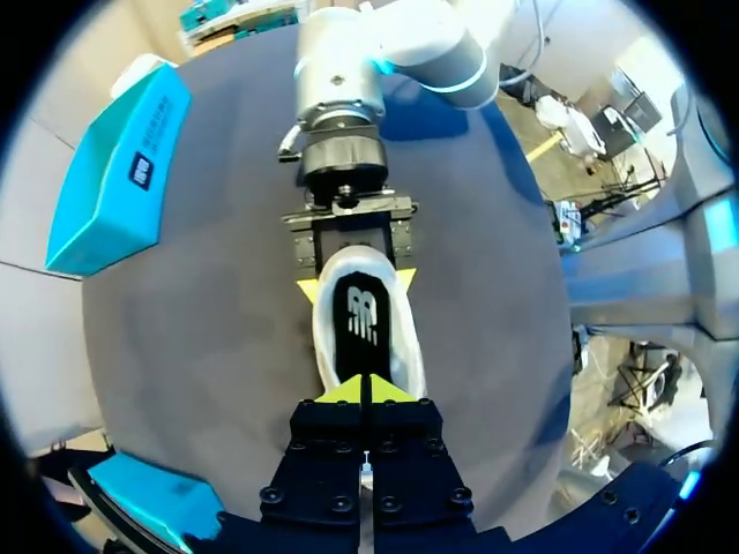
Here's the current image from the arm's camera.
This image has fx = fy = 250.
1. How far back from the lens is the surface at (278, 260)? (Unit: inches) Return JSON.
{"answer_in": 11.4}
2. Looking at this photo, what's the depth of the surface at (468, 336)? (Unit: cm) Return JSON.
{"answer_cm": 28.8}
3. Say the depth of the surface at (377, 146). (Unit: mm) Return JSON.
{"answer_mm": 161}
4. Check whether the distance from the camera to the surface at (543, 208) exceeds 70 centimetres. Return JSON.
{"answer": false}
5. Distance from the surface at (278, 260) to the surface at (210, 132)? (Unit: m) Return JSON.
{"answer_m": 0.301}
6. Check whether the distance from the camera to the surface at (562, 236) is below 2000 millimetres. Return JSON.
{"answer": true}
